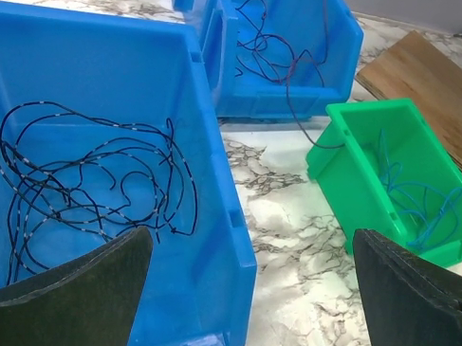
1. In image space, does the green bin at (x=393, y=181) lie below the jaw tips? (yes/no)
no
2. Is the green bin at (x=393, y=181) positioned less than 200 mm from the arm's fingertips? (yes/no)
no
